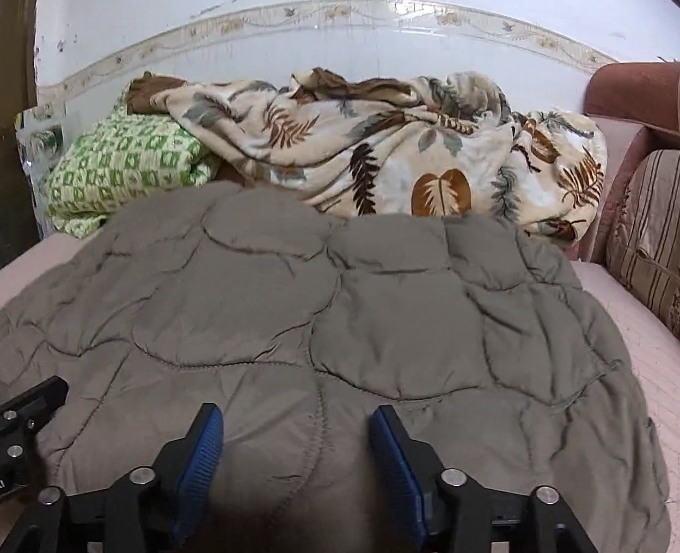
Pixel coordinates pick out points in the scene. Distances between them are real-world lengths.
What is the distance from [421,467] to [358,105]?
68.2cm

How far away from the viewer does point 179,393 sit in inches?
4.65

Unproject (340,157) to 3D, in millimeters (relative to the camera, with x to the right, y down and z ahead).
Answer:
(5, -216, 584)

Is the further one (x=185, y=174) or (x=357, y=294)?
(x=185, y=174)

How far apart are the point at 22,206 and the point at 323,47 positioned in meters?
1.103

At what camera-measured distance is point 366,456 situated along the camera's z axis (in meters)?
0.105

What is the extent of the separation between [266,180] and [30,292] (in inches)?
17.10

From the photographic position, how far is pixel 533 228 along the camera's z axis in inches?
20.46

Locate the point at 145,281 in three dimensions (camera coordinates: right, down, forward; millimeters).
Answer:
(-115, 0, 175)

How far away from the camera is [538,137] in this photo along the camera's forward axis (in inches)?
24.33

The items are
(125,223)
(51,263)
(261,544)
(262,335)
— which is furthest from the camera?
(51,263)

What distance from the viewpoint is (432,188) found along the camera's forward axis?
56.0 cm

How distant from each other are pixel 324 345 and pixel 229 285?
6.7 cm

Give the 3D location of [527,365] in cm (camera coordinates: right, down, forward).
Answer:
(10.0, 4.2, 15.1)

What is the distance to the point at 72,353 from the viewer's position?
0.132m

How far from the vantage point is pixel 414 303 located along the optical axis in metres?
0.177

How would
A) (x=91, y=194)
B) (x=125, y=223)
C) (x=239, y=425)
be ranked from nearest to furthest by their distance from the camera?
1. (x=239, y=425)
2. (x=125, y=223)
3. (x=91, y=194)

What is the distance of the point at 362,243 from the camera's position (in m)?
0.236

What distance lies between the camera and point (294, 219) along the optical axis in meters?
0.246

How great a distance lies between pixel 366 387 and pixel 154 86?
90.2cm

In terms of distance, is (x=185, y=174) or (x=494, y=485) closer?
(x=494, y=485)

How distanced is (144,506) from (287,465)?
2.23 inches
